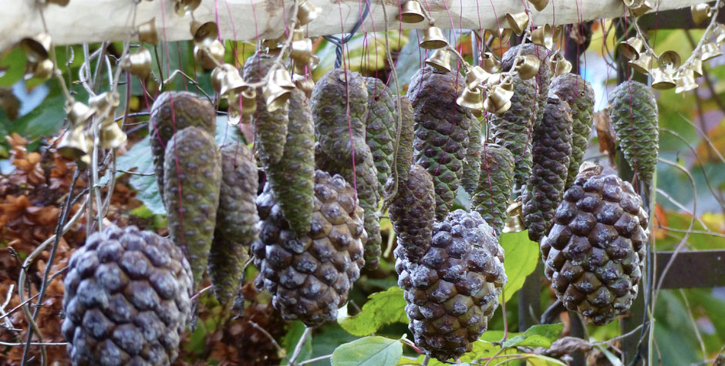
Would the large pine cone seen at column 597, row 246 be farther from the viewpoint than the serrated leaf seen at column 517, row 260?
no
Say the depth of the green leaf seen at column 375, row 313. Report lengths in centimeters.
Maybe 100.8 centimeters.
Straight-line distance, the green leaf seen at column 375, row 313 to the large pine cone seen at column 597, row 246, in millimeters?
Close to 292 millimeters.
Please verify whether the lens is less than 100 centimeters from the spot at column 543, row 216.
yes
